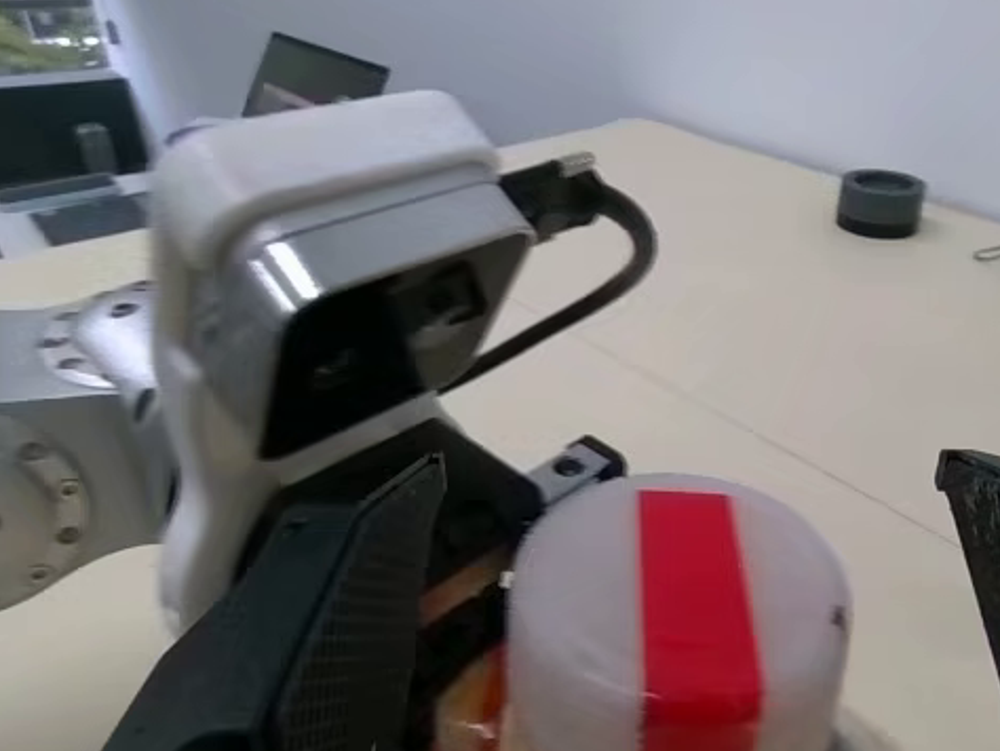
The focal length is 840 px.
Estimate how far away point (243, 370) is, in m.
0.117
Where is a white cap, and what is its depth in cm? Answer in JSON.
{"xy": [682, 608], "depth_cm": 9.9}
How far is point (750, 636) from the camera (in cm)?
9.6
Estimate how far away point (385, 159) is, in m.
0.118
